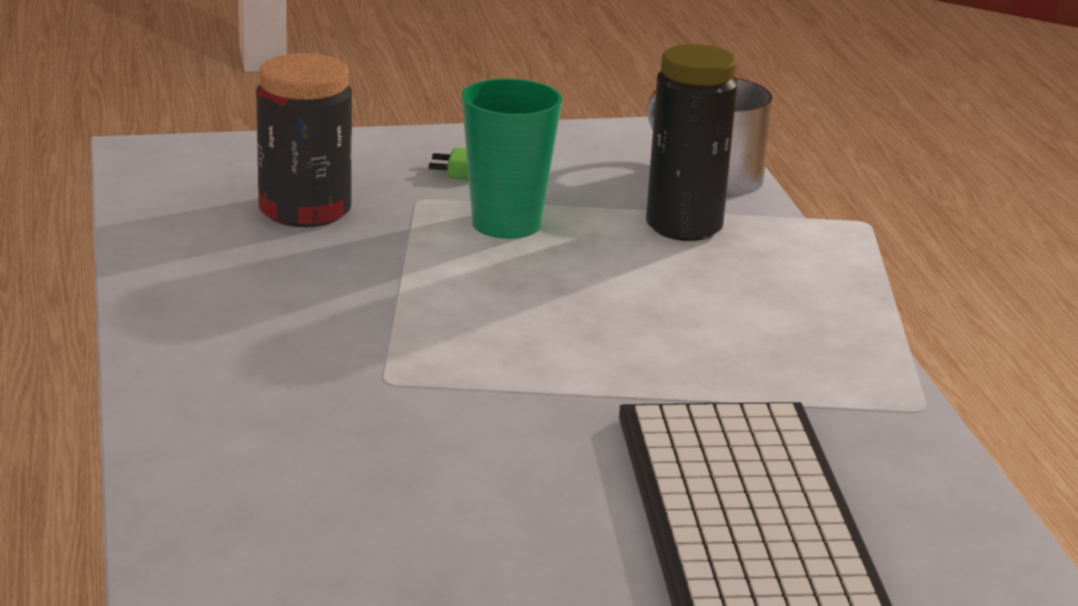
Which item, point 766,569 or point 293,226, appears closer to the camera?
point 766,569

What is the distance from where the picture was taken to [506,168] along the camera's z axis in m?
1.61

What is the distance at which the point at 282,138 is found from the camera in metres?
1.61

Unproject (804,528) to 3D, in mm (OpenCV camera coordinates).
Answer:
(167, 142, 1249)

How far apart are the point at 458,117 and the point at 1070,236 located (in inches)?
45.23

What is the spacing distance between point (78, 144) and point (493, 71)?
86.9cm

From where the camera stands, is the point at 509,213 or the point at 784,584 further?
the point at 509,213

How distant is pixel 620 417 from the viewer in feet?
4.54

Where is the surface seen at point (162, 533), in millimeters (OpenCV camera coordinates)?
(-235, 144, 1242)

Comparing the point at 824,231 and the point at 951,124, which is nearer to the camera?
the point at 824,231

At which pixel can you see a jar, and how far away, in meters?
[304, 140], 1.608 meters

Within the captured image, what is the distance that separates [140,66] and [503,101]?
7.920 feet

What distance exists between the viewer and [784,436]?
4.429 ft

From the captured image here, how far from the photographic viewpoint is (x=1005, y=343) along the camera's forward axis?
10.013 feet

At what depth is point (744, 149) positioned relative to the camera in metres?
1.73

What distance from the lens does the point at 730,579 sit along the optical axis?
1200 mm

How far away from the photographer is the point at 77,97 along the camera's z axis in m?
3.77

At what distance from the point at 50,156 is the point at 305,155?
6.648ft
